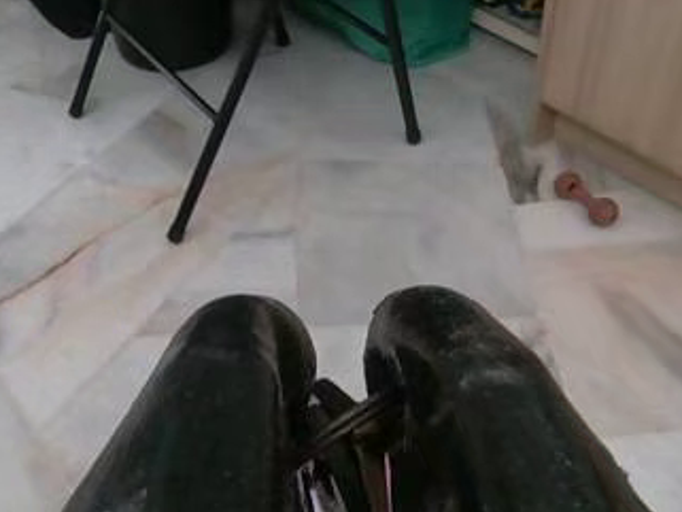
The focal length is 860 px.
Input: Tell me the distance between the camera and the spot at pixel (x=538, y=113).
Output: Its depth is about 4.2 feet.
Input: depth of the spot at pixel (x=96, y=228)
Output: Close to 4.0 feet.
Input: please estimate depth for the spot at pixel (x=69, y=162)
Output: Somewhere near 4.4 feet.
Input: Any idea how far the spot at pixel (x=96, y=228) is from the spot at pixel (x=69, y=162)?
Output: Roughly 0.6 feet.
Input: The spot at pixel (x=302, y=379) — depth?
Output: It's 0.3 feet away.
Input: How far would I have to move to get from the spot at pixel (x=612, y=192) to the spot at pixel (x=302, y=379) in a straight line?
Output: I get 4.0 feet.
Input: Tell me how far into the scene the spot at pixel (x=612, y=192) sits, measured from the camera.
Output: Roughly 4.1 feet from the viewpoint.
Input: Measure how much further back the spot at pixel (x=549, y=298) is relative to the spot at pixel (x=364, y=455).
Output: Roughly 3.3 feet farther from the camera.
